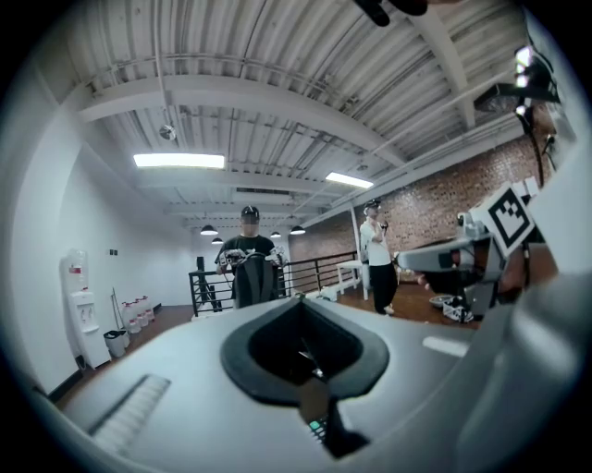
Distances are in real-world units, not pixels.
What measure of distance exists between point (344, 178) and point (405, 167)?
1528 mm

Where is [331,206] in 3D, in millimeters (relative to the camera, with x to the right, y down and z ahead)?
(1212, -924, 4569)

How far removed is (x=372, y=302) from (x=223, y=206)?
4.525 m

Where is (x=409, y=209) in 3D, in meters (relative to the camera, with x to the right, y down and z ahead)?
(2.596, -0.562, 2.647)

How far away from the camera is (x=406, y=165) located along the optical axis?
211.7 cm

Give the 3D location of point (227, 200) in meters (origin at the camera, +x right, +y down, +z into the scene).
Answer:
(-2.052, -0.986, 3.869)

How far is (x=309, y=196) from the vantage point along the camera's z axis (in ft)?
13.162

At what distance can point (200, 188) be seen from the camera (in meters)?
2.912

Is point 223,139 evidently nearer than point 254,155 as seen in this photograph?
Yes

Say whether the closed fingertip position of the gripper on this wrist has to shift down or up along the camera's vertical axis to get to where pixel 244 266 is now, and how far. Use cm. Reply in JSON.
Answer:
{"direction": "down", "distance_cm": 13.5}

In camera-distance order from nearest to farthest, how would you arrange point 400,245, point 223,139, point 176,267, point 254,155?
point 223,139 < point 254,155 < point 400,245 < point 176,267

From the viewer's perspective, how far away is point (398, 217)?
2.905 meters

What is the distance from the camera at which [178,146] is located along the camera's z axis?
4.224 feet

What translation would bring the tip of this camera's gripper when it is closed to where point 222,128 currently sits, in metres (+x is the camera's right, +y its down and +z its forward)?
(-1.011, -1.496, 1.403)

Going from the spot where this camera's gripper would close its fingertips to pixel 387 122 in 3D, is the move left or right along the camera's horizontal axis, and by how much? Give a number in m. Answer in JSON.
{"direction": "right", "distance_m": 1.424}

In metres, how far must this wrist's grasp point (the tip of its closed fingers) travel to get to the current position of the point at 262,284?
0.741

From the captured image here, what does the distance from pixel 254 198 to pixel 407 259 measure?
3431 mm

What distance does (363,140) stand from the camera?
5.394 ft

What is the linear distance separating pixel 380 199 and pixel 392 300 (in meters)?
2.484

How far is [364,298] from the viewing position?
246.7 centimetres

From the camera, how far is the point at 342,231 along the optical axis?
439.5 centimetres

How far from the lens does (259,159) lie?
2.337 m

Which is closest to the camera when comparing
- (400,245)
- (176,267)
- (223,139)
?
(223,139)

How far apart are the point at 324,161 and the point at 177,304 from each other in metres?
5.459

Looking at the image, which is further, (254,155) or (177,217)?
(177,217)

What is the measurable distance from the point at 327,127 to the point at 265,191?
7.069 ft
